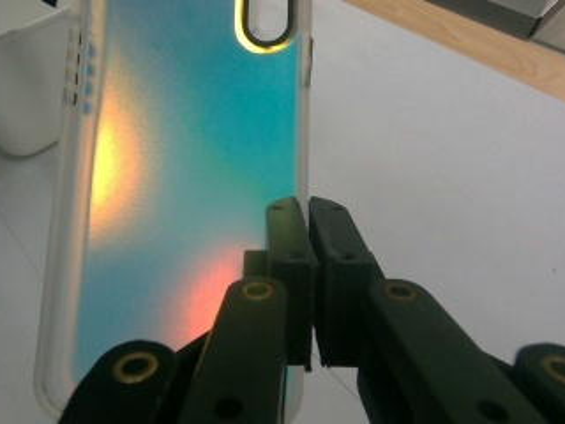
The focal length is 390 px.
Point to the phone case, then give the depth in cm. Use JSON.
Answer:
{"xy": [186, 177], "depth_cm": 9.9}

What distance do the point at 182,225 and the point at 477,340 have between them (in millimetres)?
194

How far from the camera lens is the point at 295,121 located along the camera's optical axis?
101 millimetres

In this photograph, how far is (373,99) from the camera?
0.333m

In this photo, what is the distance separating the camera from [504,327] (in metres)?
0.222

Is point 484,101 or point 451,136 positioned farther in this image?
point 484,101

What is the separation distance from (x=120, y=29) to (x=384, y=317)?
9.6 centimetres

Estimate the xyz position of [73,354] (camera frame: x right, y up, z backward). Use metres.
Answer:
(-0.050, -0.034, -0.090)

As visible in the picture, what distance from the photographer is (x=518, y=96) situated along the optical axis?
33.4 cm

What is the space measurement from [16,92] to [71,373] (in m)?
0.241

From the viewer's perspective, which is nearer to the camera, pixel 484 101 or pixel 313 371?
pixel 313 371

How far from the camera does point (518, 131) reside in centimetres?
31.0

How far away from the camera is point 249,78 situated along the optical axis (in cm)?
10.0

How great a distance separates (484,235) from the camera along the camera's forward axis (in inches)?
10.10

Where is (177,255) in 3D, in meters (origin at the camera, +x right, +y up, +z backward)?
(-0.027, -0.011, -0.096)

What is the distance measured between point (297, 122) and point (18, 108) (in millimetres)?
253

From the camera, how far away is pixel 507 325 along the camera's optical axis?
0.223 meters

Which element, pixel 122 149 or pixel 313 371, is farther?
pixel 313 371
